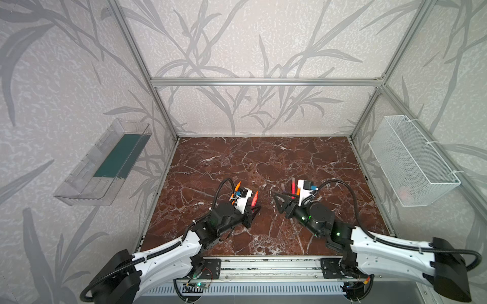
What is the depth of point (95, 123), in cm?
66.4
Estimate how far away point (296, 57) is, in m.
0.901
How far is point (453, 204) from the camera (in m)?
0.651
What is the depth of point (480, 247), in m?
0.570
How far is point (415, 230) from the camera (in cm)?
79.5
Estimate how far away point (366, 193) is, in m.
0.973
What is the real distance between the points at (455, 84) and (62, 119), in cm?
126.7
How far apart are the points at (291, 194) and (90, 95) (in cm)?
80.2
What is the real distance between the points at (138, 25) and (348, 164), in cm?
124.1
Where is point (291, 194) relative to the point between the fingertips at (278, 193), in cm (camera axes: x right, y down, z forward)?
5.1, 0.5, 0.0
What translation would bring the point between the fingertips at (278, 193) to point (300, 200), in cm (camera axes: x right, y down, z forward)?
6.6, 0.6, -8.5
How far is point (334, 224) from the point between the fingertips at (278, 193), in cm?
22.1
